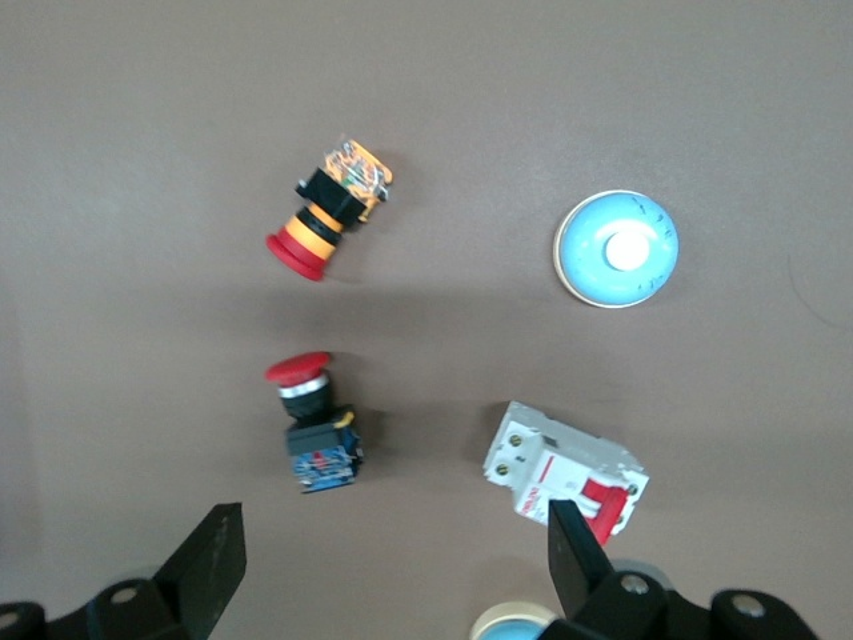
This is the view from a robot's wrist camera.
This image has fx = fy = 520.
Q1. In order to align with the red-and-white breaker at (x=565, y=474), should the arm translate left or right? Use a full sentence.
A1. The lateral correction needed for the red-and-white breaker at (x=565, y=474) is to the right.

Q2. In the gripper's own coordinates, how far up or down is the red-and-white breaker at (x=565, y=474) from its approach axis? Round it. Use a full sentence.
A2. The up/down move of the end effector in its own frame that lines it up with the red-and-white breaker at (x=565, y=474) is 2 centimetres down.

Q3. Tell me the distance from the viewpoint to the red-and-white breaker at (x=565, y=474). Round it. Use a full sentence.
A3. The red-and-white breaker at (x=565, y=474) has a depth from the camera of 25 centimetres.

